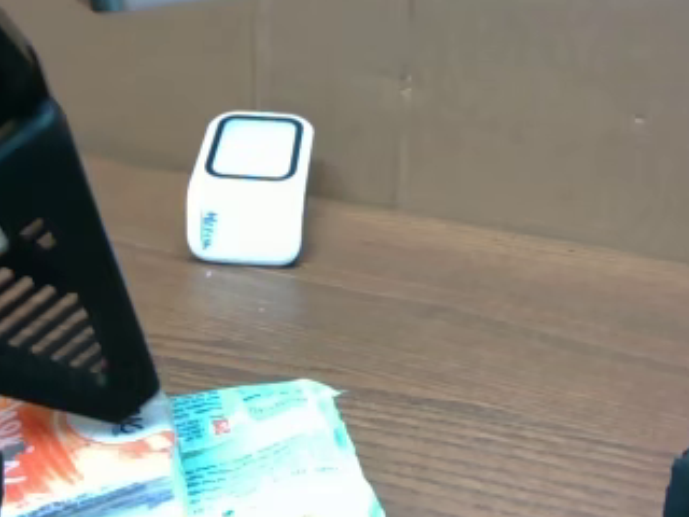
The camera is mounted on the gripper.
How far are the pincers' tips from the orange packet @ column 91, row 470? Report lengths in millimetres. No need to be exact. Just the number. 111
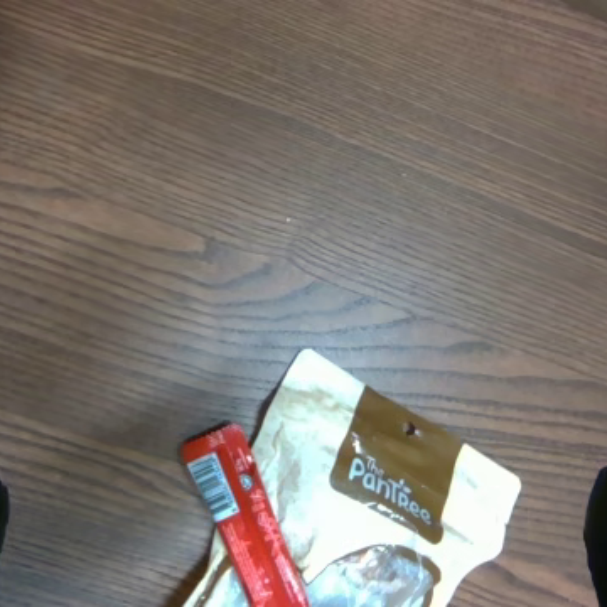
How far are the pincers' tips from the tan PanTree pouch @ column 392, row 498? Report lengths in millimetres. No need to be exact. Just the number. 212
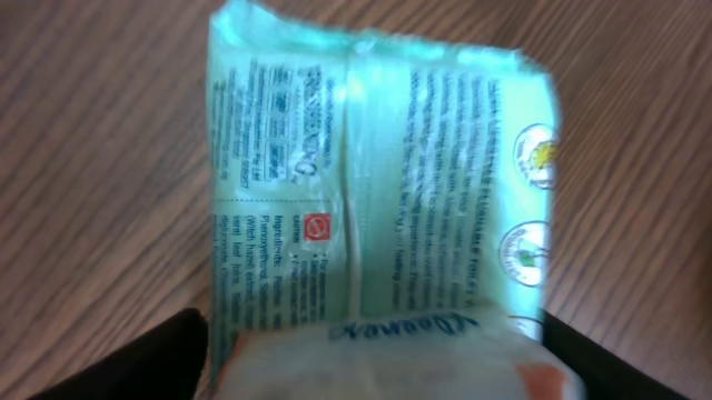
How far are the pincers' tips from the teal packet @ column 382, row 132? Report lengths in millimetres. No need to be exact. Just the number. 55
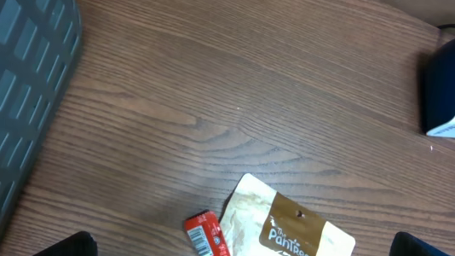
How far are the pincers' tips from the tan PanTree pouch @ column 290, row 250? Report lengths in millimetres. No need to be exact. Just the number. 213
